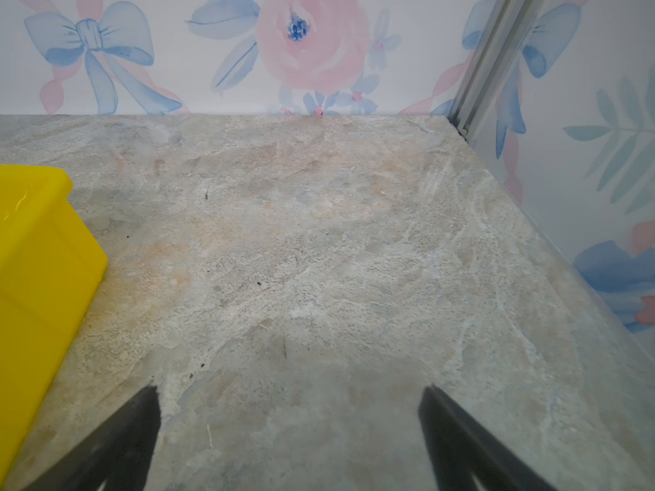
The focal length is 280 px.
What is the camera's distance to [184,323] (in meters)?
0.18

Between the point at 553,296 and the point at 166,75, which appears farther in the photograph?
the point at 166,75

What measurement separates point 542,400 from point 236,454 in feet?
0.60

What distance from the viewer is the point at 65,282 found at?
0.15 metres

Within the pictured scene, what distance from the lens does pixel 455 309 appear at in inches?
8.55

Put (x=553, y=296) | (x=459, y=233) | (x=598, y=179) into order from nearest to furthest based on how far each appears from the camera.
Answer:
1. (x=553, y=296)
2. (x=459, y=233)
3. (x=598, y=179)

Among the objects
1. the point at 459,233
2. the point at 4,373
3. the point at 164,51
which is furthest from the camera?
the point at 164,51

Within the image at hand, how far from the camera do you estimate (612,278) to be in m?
0.29

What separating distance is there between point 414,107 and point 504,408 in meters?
0.40

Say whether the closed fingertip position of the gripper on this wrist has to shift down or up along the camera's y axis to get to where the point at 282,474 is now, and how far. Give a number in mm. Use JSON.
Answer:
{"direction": "down", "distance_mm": 61}

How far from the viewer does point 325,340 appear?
188 millimetres

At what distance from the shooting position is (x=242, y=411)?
0.15 meters

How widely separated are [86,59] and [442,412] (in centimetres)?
49.9

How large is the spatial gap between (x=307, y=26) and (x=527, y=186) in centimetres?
33.6

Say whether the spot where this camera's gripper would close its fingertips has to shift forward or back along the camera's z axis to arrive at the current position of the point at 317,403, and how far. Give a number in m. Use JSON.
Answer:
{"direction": "forward", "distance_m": 0.070}

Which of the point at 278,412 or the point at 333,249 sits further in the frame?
the point at 333,249

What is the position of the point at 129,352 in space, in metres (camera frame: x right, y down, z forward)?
(-0.128, 0.065, 0.163)

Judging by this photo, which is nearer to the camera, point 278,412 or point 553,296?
point 278,412

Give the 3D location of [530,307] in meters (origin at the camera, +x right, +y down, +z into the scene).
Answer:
(0.151, 0.043, 0.228)

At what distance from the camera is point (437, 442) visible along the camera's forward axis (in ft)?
0.30

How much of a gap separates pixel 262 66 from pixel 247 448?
40.4 centimetres

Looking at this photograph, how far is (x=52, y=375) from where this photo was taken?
14.5 centimetres

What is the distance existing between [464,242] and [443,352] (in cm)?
10.7

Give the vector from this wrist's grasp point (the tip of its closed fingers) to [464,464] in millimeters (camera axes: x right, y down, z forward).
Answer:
(49, 5, -15)

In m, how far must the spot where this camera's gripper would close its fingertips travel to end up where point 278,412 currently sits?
0.08

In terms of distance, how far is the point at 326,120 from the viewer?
381 mm

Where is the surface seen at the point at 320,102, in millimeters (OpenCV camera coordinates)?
(-13, -203, 416)
